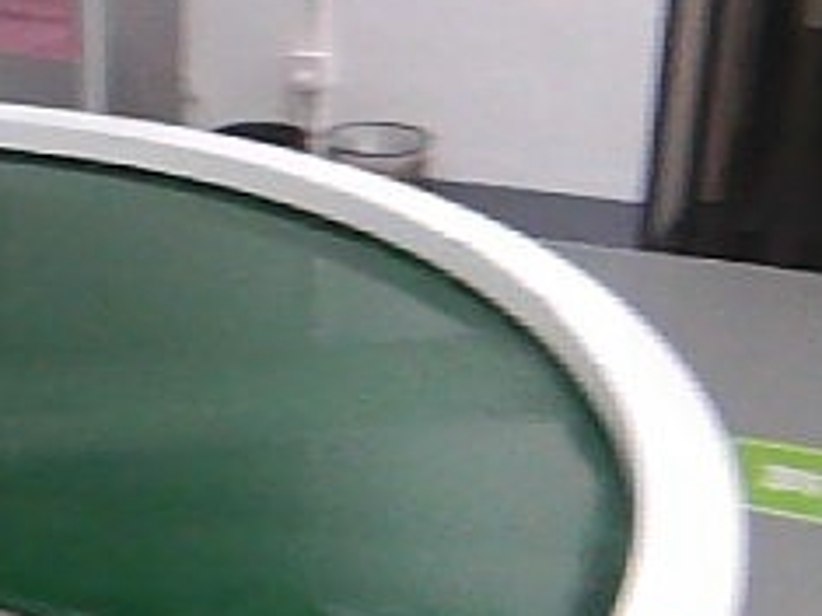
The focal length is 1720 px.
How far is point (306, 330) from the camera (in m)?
1.394
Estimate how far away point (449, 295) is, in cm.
154.0
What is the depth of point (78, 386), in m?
1.315
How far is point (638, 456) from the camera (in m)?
1.191
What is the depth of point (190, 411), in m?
1.268
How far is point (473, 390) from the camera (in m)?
1.300
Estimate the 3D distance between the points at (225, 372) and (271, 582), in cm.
33.1
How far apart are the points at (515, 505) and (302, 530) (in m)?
0.145
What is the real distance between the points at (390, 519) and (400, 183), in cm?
60.3
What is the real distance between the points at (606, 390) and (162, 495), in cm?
36.4
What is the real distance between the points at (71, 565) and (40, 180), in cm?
90.0
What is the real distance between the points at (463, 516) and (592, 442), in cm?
14.8
